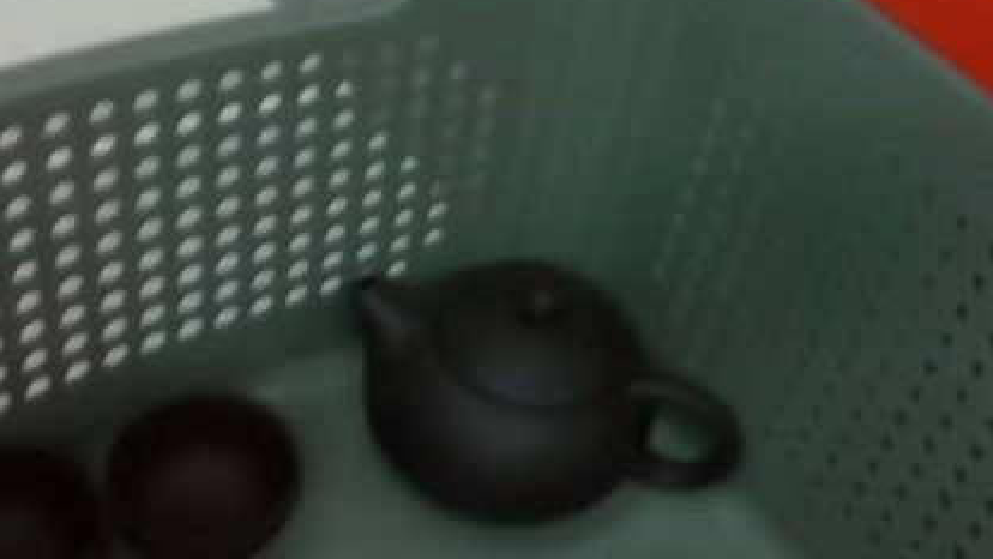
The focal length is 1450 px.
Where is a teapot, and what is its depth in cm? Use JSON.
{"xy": [519, 392], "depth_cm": 37.8}
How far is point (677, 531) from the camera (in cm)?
41.2
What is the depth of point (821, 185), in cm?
35.7
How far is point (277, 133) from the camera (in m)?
0.36
